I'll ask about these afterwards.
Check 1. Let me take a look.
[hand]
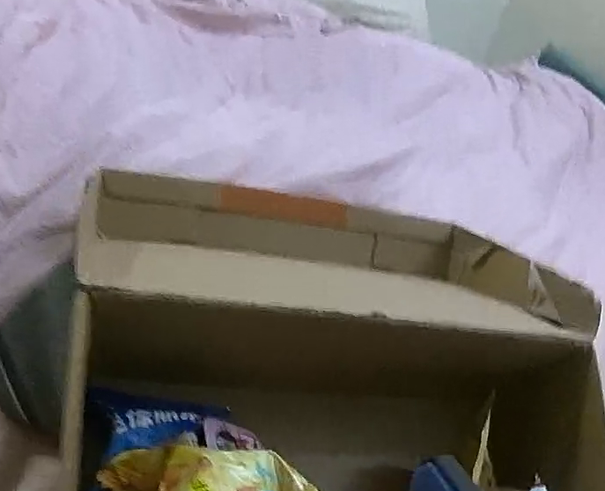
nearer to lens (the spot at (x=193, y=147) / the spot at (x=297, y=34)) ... spot at (x=193, y=147)
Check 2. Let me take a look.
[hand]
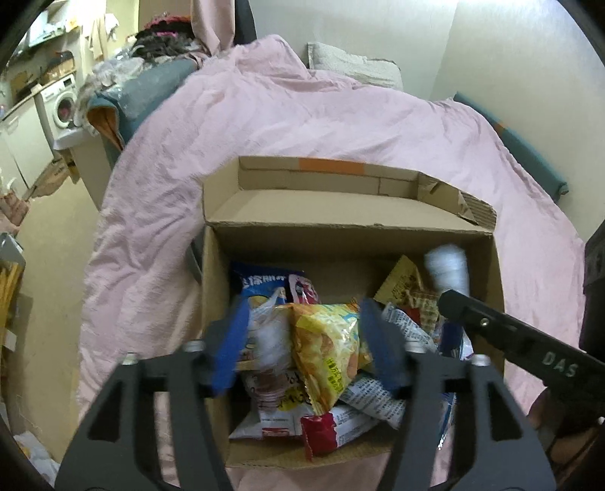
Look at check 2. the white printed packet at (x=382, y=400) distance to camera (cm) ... 13.1
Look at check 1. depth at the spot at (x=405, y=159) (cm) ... 70.4
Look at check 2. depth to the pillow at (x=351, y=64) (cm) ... 106.3
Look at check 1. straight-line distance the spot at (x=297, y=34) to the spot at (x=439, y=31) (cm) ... 94.0
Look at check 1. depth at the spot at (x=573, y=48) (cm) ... 144.3
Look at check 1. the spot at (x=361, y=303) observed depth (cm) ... 23.8
